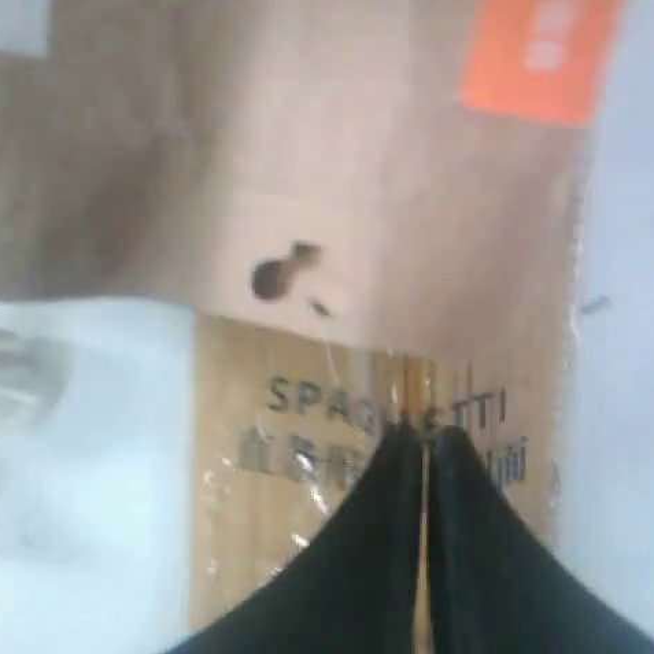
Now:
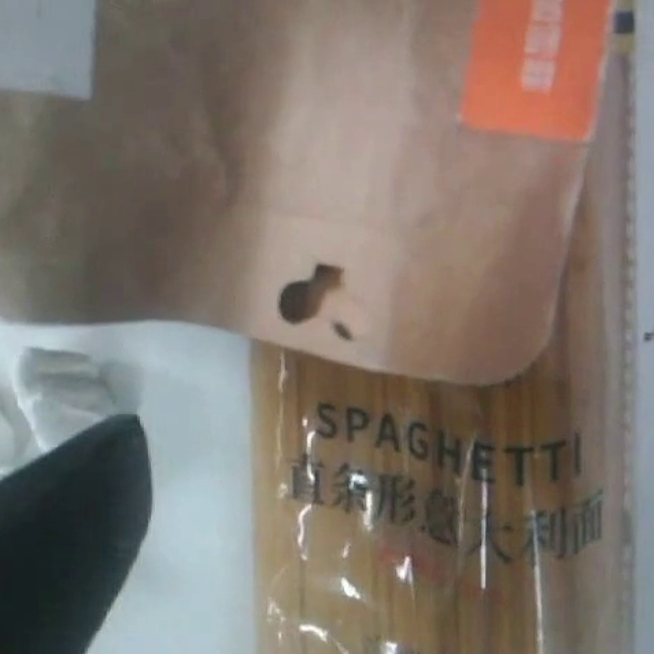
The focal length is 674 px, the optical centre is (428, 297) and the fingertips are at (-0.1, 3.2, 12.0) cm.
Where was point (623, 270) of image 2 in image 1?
[569, 247]
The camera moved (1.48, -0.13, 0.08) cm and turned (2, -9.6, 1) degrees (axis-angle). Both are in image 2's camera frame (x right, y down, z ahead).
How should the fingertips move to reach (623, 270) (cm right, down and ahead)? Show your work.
In image 1: (569, 247)
Lens distortion: small
With the camera's turn undone = (569, 247) rotated by (-2, 9.6, -1) degrees = (691, 265)
Shift in x = 691 − 623 = 68 px
Pixels from centre = 691 − 428 = 263 px
Depth = (focal length × move right − pixels from centre × move ahead) / shift = (674 × 1.48 − 263 × 0.08) / 68 = (997.52 − 21.04) / 68 = 976.48 / 68 = 14.4 cm
Right of the camera = (x − centre x) × depth / focal length = (623 − 428) × 14.4 / 674 = 4.2 cm
Down from the camera = (y − centre y) × depth / focal length = (270 − 297) × 14.4 / 674 = -0.6 cm
Offset = (right, down, depth) − fingertips = (4.2, -0.6, 14.4) − (-0.1, 3.2, 12.0) = (4.3, -3.8, 2.4) cm
Between the fingers? no
